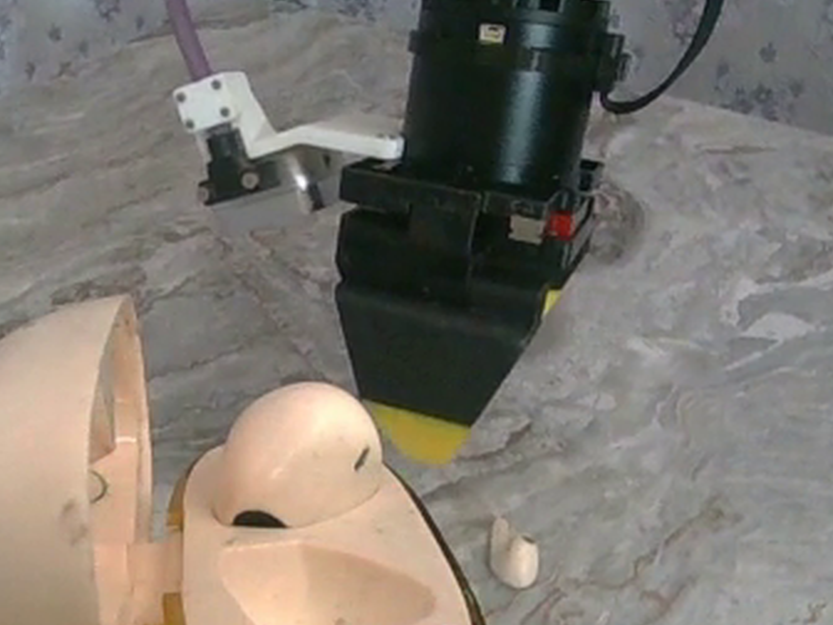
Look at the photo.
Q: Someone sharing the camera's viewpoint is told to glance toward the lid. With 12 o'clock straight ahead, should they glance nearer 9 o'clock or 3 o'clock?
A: 9 o'clock
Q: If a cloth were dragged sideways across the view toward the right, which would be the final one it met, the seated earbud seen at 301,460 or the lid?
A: the seated earbud
